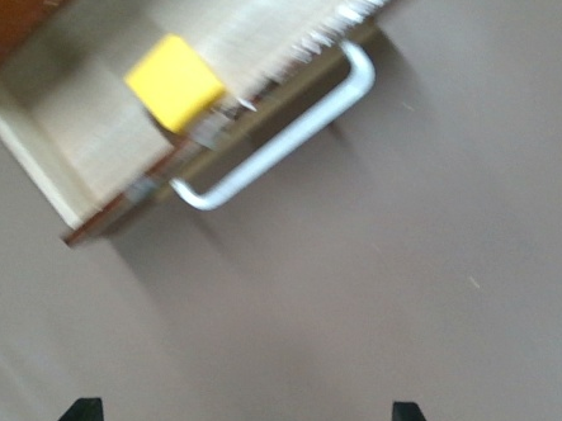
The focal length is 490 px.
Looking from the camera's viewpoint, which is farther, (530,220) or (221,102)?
(530,220)

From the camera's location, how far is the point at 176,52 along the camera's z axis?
13.85 inches

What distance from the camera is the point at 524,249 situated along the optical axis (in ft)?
1.594

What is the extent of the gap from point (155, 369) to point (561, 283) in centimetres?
43.7

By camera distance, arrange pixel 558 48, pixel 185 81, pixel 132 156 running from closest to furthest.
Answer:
pixel 185 81 < pixel 132 156 < pixel 558 48

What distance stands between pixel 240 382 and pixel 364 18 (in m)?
0.384

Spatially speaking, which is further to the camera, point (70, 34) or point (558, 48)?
point (558, 48)

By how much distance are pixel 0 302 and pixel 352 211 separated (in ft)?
1.359

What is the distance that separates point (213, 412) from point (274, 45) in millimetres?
387

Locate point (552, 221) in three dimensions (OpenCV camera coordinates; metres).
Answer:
(0.269, 0.011, 0.482)

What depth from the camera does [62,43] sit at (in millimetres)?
412

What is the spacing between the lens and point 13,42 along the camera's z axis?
12.77 inches

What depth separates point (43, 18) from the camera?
12.83 inches

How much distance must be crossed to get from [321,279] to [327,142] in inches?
5.60

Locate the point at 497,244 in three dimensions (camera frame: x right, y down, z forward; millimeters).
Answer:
(218, 34, 489)

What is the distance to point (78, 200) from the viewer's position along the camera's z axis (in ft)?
1.291

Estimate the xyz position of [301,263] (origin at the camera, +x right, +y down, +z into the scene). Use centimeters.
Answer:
(2.1, 5.6, 51.5)

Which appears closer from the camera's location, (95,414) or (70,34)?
(95,414)

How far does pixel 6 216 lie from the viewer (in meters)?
0.556

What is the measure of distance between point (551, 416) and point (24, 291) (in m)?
0.586

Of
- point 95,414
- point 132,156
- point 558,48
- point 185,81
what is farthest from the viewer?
point 558,48

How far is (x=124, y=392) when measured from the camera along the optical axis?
1.786ft

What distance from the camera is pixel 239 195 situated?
52.2 centimetres
